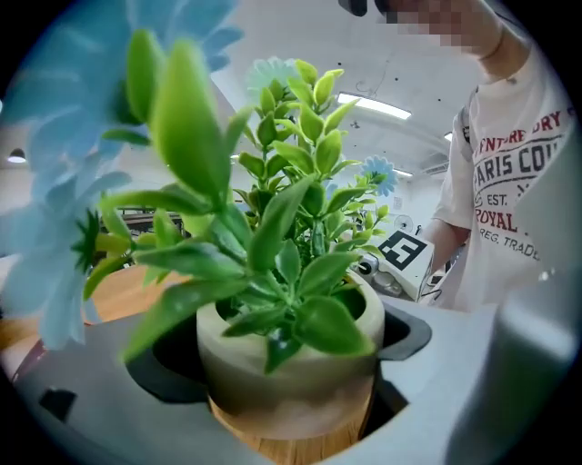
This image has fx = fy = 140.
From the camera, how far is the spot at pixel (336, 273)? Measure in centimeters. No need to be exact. Approximately 8 cm.
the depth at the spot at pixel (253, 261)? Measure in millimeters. It's roughly 64 mm from the lens.
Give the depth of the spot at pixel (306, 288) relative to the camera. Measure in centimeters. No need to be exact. About 7 cm from the camera.
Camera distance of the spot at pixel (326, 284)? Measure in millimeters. Roughly 76 mm.
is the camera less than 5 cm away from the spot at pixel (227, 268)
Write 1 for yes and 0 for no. 0
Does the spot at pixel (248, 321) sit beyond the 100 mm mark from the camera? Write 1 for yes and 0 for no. 0
